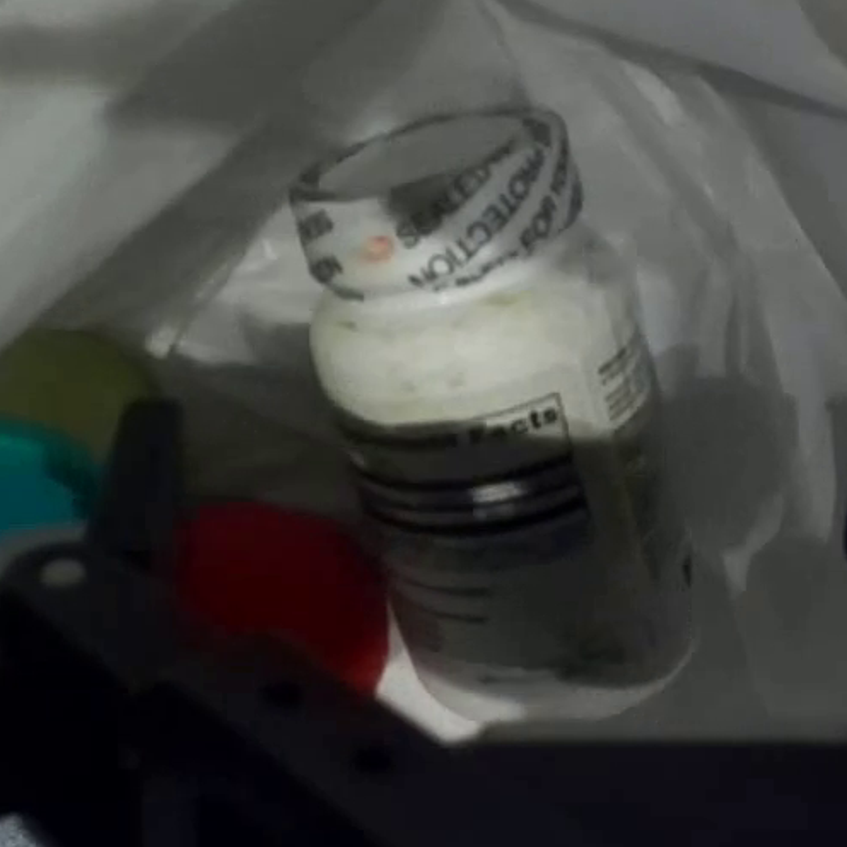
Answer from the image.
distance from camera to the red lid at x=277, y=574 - 190mm
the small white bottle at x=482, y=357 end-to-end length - 87mm
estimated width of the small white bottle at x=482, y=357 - 43mm
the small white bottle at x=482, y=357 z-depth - 162mm
